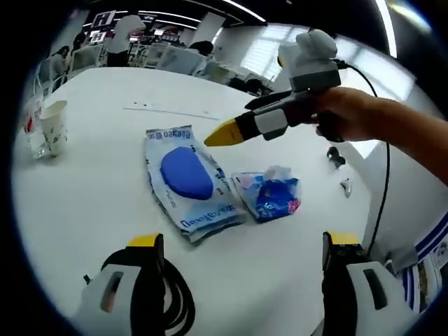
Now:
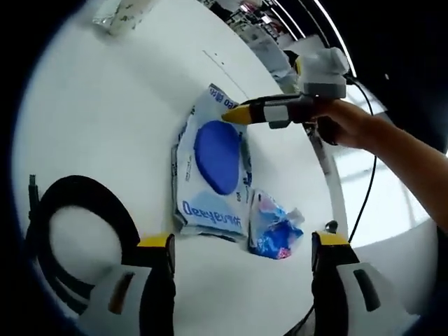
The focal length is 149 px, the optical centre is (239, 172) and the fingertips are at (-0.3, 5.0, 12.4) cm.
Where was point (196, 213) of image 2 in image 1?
[193, 222]
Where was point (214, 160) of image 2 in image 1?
[186, 180]
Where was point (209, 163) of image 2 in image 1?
[183, 184]
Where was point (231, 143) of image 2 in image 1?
[190, 159]
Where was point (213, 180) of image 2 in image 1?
[194, 193]
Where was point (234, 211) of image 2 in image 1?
[223, 203]
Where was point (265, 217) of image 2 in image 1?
[251, 190]
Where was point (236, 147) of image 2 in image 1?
[196, 158]
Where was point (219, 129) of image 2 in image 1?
[174, 156]
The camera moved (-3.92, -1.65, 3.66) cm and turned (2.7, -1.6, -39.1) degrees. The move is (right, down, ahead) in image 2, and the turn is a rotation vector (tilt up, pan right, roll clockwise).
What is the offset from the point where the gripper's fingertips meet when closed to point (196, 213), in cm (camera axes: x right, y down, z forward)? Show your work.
In image 1: (193, 222)
Lens distortion: too large to triangulate
Depth: about 12.9 cm
Right of the camera: about -3.9 cm
Down from the camera: about 3.7 cm
Offset = (right, down, depth) - fingertips = (-3.9, 3.7, 12.9) - (-0.3, 5.0, 12.4) = (-3.6, -1.3, 0.5) cm
Between the fingers? maybe
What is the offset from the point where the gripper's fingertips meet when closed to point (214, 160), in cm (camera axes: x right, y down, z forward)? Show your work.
In image 1: (186, 180)
Lens distortion: too large to triangulate
Depth: about 17.9 cm
Right of the camera = (x - centre x) * depth / focal length = (214 - 239) * 17.9 / 149 = -3.0 cm
Down from the camera = (y - centre y) * depth / focal length = (160 - 172) * 17.9 / 149 = -1.4 cm
Offset = (right, down, depth) - fingertips = (-3.0, -1.4, 17.9) - (-0.3, 5.0, 12.4) = (-2.7, -6.4, 5.5) cm
Between the fingers? no
